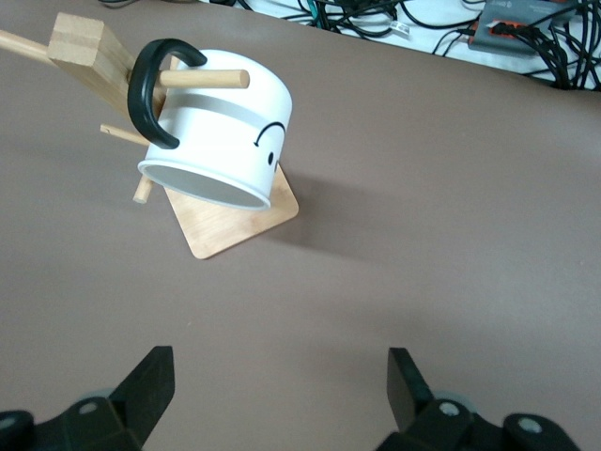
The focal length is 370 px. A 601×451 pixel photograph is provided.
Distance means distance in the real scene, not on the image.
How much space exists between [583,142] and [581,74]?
100 mm

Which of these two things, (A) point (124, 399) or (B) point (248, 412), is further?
(B) point (248, 412)

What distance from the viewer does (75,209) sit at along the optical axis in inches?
20.56

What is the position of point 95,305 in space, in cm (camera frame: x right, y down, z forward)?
(-29.2, 10.7, 50.6)

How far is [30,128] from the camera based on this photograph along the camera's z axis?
0.537 meters

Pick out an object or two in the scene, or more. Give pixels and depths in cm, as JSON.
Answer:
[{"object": "stand", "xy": [229, 225], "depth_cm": 50.8}]

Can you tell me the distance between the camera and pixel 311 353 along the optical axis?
49.2cm

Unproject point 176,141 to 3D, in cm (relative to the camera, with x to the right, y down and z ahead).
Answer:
(-7.7, -5.3, 22.0)

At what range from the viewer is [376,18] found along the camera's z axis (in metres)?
0.550

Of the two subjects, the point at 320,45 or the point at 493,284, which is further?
the point at 320,45

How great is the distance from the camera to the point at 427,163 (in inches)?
20.32

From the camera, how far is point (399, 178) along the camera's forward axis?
51.5 cm

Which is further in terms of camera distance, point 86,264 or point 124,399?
point 86,264

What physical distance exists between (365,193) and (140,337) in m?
0.372

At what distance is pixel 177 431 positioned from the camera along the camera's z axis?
0.485 meters

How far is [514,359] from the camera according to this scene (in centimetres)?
48.4

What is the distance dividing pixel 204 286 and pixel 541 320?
463mm

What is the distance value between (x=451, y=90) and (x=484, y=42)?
0.289 ft
